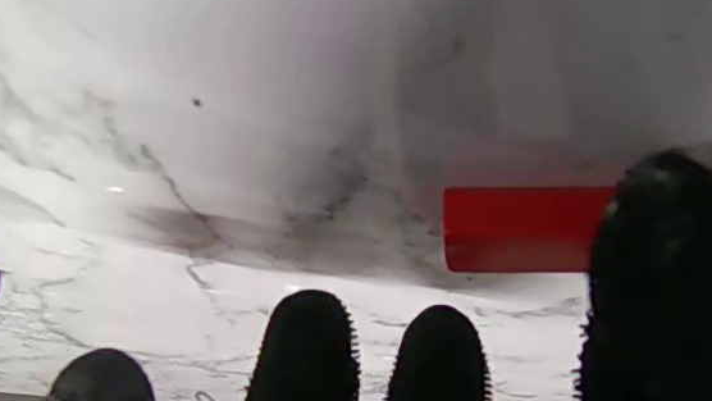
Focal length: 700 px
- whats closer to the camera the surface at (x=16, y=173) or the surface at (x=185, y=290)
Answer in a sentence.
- Between the surface at (x=16, y=173) and the surface at (x=185, y=290), the one closer to the camera is the surface at (x=16, y=173).
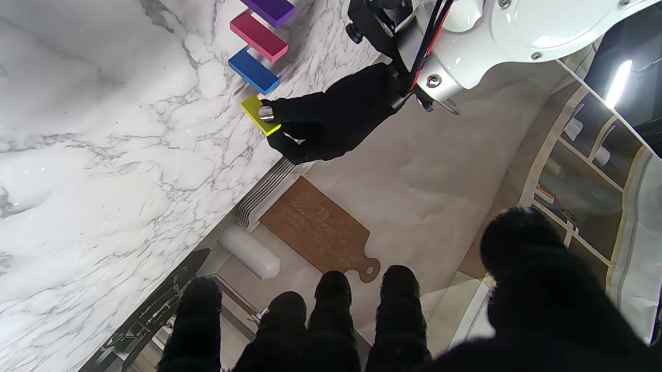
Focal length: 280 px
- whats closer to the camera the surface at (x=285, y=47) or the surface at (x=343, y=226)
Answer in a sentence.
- Between the surface at (x=285, y=47) and the surface at (x=343, y=226), the one closer to the camera is the surface at (x=285, y=47).
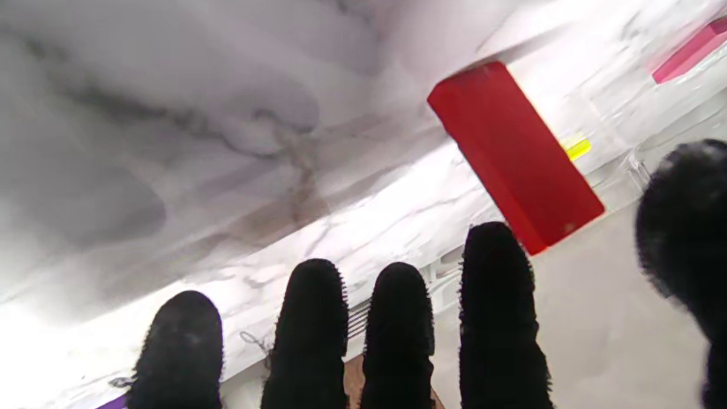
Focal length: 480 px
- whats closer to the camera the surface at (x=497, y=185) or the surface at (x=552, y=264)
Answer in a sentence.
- Between the surface at (x=497, y=185) and the surface at (x=552, y=264), the one closer to the camera is the surface at (x=497, y=185).
